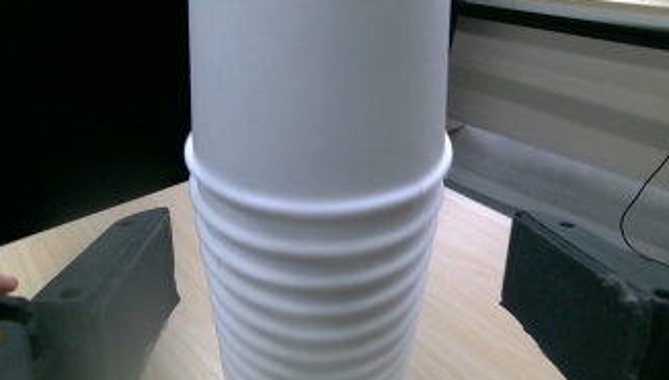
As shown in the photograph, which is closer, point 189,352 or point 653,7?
point 189,352

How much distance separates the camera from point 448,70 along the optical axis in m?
1.823

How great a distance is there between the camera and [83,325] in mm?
61

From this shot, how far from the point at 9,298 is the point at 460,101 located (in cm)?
176.5

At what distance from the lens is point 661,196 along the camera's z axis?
1.590m

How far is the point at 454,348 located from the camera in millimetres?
368

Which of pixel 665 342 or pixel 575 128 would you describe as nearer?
pixel 665 342

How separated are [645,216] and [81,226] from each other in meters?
1.716

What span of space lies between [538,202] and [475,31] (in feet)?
2.228

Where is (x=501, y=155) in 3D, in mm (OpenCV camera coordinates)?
(719, -149, 1999)

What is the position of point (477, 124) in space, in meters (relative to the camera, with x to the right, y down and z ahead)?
(0.553, -0.255, 1.802)

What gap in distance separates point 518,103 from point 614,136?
324 mm

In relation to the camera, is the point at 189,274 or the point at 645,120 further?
the point at 645,120

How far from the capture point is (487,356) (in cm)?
36.3

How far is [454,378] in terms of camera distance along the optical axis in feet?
1.128

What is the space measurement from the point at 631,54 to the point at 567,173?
21.09 inches

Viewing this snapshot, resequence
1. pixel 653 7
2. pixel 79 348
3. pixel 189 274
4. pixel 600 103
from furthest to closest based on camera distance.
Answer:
pixel 600 103
pixel 653 7
pixel 189 274
pixel 79 348

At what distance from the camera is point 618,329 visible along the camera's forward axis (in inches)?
2.83

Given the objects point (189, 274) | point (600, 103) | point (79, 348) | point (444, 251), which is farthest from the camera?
point (600, 103)

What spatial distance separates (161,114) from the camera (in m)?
1.060

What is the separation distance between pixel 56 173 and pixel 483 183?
1578 mm

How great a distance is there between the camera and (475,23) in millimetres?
1685

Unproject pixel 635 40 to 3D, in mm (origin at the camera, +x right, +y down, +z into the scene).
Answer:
(643, -321, 1019)
